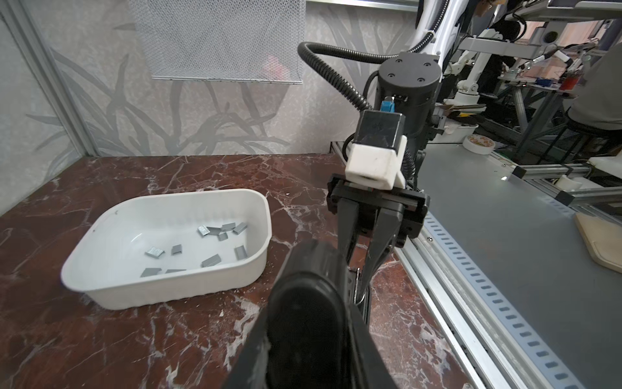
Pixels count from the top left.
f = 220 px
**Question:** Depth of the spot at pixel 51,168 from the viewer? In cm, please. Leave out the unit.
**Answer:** 52.0

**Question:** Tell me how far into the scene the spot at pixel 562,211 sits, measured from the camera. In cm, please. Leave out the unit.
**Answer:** 53.1

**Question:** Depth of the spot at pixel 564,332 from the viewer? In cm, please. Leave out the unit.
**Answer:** 30.2

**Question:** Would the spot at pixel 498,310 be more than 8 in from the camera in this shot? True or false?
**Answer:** true

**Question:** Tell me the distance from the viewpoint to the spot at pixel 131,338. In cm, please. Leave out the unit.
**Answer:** 26.2

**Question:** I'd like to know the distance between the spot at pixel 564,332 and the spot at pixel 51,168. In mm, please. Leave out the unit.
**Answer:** 1023

